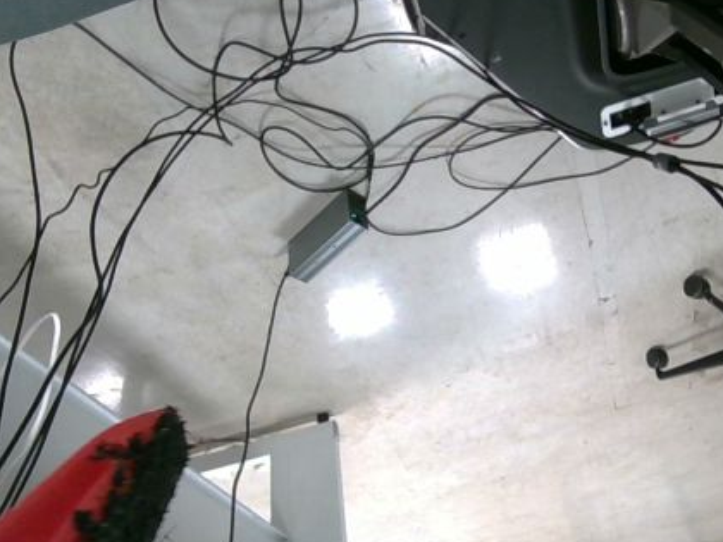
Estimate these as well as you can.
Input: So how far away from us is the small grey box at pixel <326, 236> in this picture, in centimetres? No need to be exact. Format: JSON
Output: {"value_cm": 138}
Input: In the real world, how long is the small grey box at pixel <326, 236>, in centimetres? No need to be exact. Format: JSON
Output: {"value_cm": 23}
